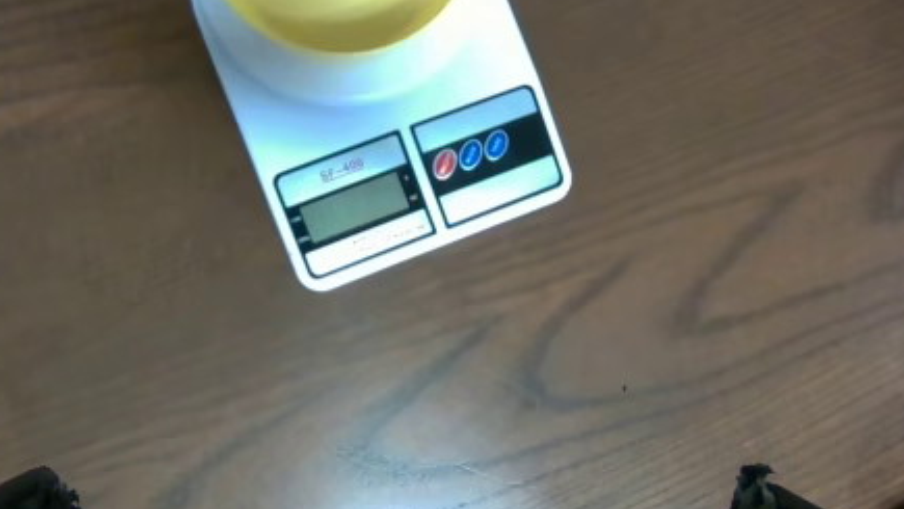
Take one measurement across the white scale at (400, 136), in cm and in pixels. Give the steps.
True size ~ 14.9 cm
Opposite edges: (240, 125), (513, 20)
Size in the image = sqrt((513 - 240)**2 + (125 - 20)**2) = 292 px
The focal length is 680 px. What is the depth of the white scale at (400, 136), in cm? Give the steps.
Distance = focal length * true size / size in the image = 680 * 14.9 / 292 = 34.7 cm
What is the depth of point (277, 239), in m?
0.351
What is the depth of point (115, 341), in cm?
34.0
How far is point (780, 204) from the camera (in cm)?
38.3
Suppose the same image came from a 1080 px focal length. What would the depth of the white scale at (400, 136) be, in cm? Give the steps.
Distance = focal length * true size / size in the image = 1080 * 14.9 / 292 = 55.1 cm
